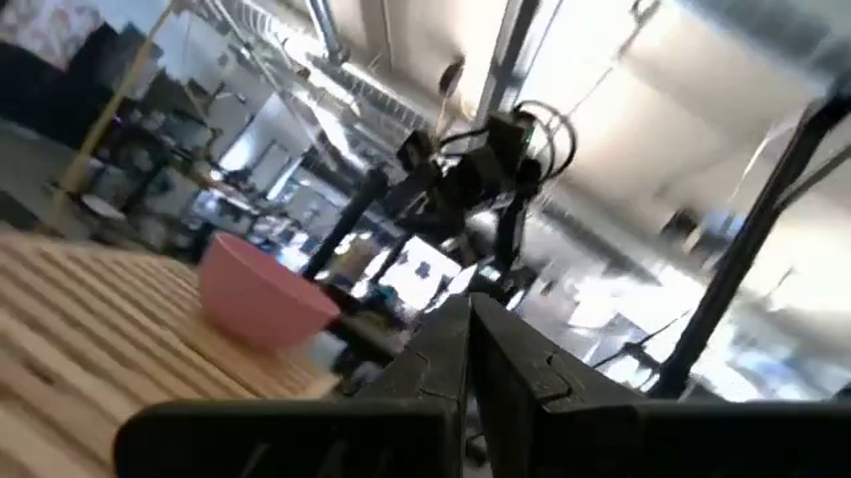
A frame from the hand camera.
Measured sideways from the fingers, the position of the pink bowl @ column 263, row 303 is 161 millimetres to the left.
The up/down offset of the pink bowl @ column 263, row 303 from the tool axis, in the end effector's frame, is 129 millimetres down.
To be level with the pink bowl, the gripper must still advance 251 millimetres.
